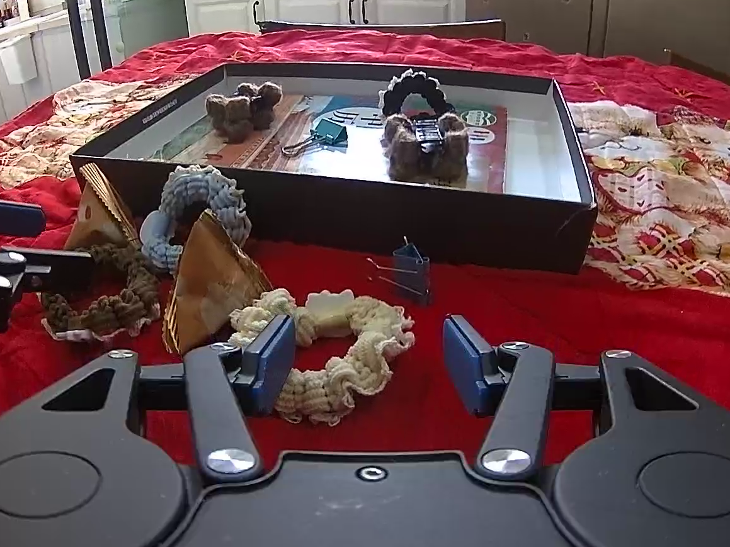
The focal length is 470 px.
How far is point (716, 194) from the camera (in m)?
0.28
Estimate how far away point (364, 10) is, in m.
1.79
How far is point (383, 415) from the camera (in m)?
0.16
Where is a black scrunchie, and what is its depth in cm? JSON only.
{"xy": [409, 87], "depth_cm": 35.5}
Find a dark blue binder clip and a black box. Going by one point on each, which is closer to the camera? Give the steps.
Dark blue binder clip: pixel (410, 271), depth ≈ 20.3 cm
Black box: pixel (348, 223), depth ≈ 23.3 cm
Compare the depths: 20.3 < 23.3
Closer to the camera: dark blue binder clip
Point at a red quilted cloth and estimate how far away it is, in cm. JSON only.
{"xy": [716, 352], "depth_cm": 16.2}
